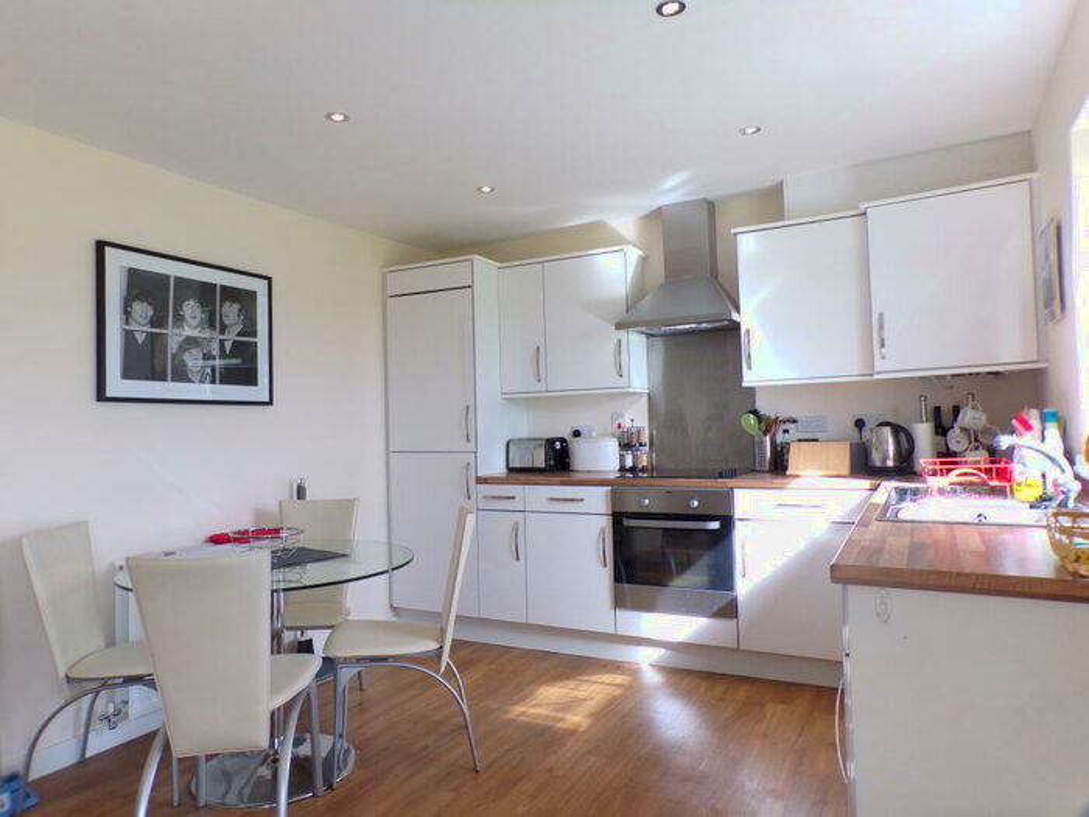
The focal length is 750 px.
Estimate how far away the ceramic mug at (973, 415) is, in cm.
337.7
